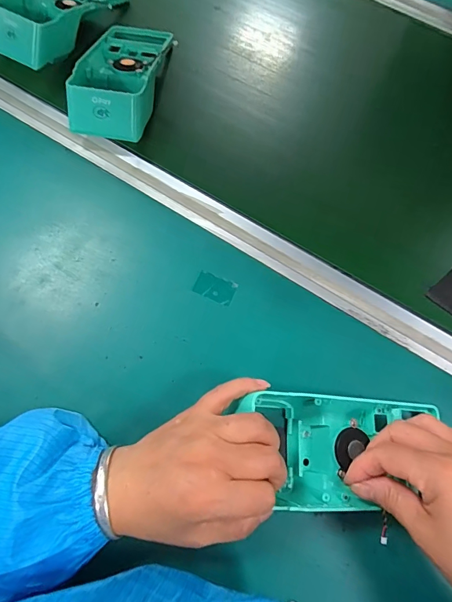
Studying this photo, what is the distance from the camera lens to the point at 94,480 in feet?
0.85

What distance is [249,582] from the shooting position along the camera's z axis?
0.29 meters

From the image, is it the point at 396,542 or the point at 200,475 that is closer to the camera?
the point at 200,475

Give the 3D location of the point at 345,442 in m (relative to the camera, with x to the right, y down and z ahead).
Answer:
(0.095, 0.113, 0.302)

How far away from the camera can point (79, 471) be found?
26.5 centimetres

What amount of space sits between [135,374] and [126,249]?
0.413 feet

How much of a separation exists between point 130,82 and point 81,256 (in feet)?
0.73

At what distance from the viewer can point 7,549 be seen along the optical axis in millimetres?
239

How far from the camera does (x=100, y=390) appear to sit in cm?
33.7

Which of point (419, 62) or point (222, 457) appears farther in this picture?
point (419, 62)

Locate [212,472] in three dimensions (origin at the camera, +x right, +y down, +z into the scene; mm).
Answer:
(-9, 109, 241)

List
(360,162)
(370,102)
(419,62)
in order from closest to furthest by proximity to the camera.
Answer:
1. (419,62)
2. (370,102)
3. (360,162)

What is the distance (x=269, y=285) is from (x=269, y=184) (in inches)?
27.45

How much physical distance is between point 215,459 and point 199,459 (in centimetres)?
1.0

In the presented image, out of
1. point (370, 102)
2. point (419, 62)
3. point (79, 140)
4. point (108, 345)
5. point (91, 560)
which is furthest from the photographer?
point (370, 102)

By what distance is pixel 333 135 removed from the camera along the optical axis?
0.86 m

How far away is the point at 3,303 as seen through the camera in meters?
0.36

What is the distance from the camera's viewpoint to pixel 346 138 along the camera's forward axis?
847mm

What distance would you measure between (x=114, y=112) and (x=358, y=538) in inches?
17.81

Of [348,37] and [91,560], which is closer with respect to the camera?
[91,560]

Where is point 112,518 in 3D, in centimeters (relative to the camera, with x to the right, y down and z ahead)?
(-7.6, 14.5, 25.4)

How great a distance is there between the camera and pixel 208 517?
0.765ft

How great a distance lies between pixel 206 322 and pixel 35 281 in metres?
0.17
